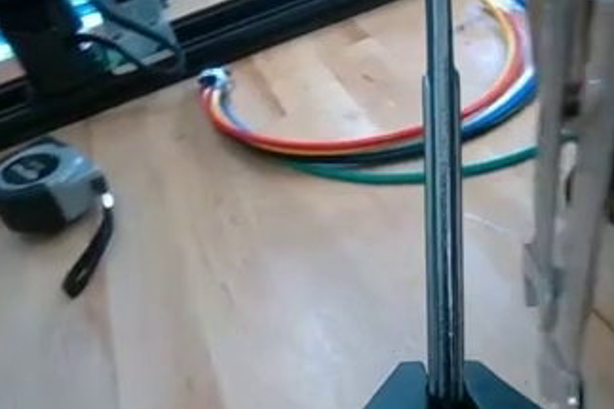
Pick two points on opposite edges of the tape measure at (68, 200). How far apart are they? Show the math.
Real span: about 5.2 cm
Endpoints: (33, 232), (99, 173)
Apparent span = sqrt((99 - 33)^2 + (232 - 173)^2) = 89 px
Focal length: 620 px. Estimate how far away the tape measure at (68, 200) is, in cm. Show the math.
Distance from the camera = focal length * real span / apparent span = 620 * 5.2 / 89 = 36.2 cm
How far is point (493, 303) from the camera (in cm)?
26.7
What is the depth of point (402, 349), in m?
0.260
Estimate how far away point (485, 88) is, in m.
0.384
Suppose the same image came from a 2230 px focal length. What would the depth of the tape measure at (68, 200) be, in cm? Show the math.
Distance from the camera = focal length * real span / apparent span = 2230 * 5.2 / 89 = 130.3 cm
